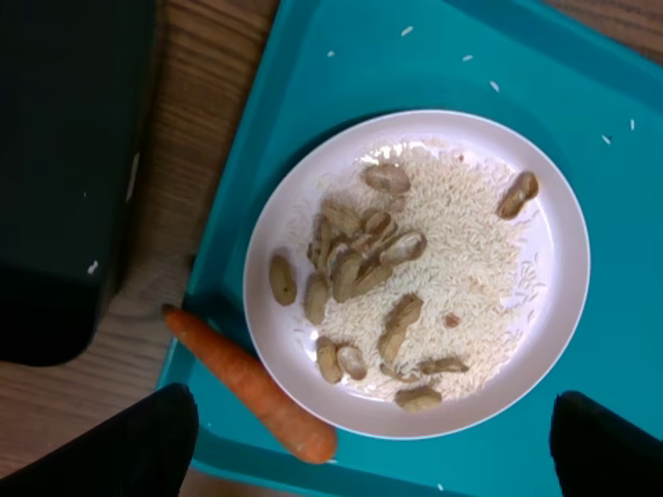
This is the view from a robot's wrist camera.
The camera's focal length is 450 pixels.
Wrist-cam up/down from the gripper axis toward the carrot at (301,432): down
measured fingertip distance to the white bowl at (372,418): 18cm
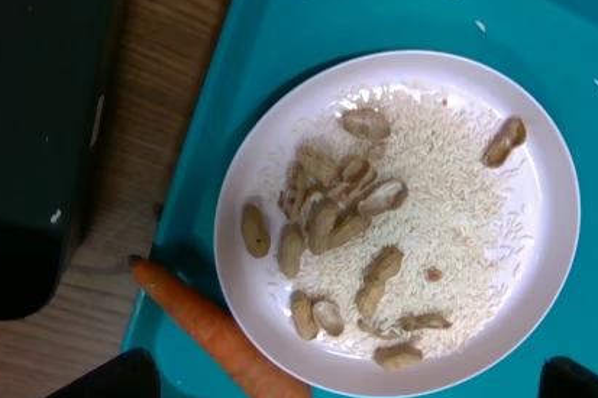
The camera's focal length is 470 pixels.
Wrist-cam up/down from the gripper axis toward the white bowl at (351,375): down
measured fingertip distance to the carrot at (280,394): 17cm
